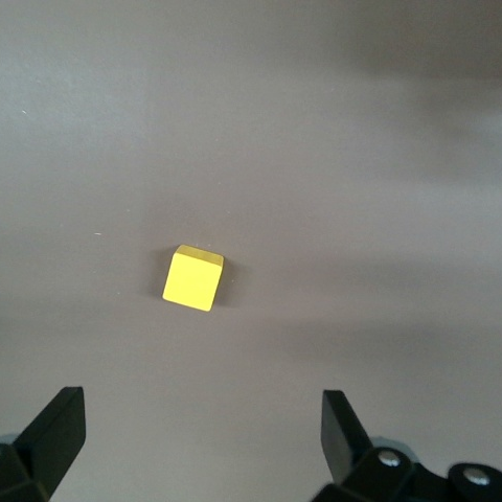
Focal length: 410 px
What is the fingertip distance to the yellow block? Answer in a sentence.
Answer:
The straight-line distance between the gripper tips and the yellow block is 23.7cm.
